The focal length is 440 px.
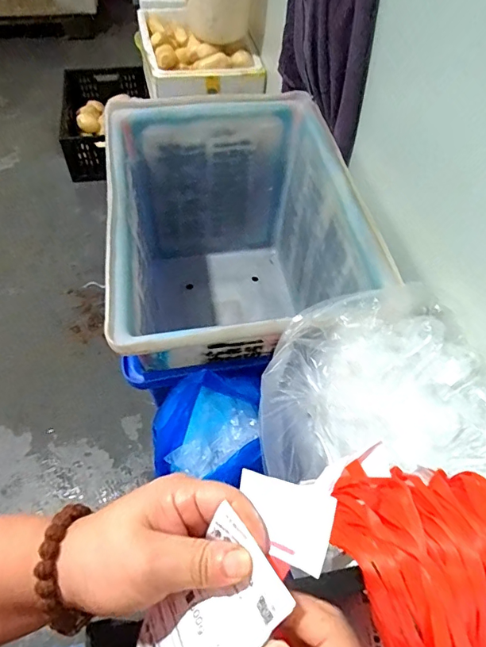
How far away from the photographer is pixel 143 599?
23.0 centimetres

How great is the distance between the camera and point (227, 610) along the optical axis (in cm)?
23.7

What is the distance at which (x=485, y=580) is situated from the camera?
314 mm

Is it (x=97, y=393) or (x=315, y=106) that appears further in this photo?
(x=97, y=393)

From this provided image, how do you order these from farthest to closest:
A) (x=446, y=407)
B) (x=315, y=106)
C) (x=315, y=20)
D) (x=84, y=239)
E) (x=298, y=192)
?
(x=84, y=239) > (x=298, y=192) > (x=315, y=106) > (x=315, y=20) > (x=446, y=407)

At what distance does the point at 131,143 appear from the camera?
1.221 m

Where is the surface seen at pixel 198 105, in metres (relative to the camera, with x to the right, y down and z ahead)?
(-0.123, -0.600, 1.216)

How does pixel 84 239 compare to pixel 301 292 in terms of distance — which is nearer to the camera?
pixel 301 292

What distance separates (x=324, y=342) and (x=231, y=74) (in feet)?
4.782

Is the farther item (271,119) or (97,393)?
(97,393)

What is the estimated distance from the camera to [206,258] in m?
1.620

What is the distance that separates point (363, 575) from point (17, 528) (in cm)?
23.4

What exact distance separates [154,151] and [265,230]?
0.520m

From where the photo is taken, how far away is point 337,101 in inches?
43.09

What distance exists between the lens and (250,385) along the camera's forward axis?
867mm

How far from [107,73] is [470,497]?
8.239 feet

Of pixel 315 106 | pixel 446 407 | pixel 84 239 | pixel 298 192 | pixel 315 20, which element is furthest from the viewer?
pixel 84 239

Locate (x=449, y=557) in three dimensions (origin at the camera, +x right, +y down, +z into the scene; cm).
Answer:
(14.9, 16.8, 31.9)

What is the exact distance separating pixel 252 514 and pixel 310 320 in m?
0.532

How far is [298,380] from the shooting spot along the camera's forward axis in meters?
0.696

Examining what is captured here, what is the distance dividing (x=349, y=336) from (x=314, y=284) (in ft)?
1.673

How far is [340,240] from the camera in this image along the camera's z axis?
1066 mm

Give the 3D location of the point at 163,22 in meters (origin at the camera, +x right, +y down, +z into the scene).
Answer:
(-0.346, -1.306, 1.921)
